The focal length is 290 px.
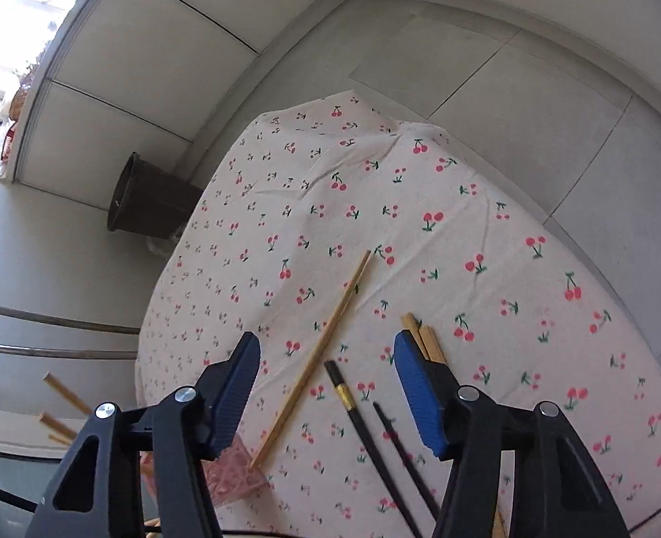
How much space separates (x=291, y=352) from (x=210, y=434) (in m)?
0.178

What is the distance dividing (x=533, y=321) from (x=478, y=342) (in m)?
0.037

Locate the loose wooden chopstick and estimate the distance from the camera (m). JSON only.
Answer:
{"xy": [319, 355], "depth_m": 0.222}

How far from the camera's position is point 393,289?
198 millimetres

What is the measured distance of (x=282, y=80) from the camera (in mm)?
819

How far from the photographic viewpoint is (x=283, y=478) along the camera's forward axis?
0.219 metres

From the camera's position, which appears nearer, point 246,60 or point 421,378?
point 421,378

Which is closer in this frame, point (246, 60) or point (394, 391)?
point (394, 391)

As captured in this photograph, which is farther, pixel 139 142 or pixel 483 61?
pixel 139 142

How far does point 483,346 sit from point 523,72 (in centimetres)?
56.8

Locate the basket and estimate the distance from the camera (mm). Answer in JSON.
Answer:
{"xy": [235, 470], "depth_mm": 221}

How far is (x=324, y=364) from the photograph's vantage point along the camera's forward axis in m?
0.213

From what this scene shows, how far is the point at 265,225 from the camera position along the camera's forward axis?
27.8 centimetres

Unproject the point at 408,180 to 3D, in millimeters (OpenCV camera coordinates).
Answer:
(59, -67, 208)

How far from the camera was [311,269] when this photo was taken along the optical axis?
0.778 ft

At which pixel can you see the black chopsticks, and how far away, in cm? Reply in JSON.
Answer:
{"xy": [363, 432], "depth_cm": 18.5}

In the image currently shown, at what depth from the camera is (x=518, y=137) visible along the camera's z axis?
0.383 m

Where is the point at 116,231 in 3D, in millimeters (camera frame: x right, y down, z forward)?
(-801, -138, 865)

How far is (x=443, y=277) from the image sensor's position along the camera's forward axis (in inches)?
7.07

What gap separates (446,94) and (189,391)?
62.4cm
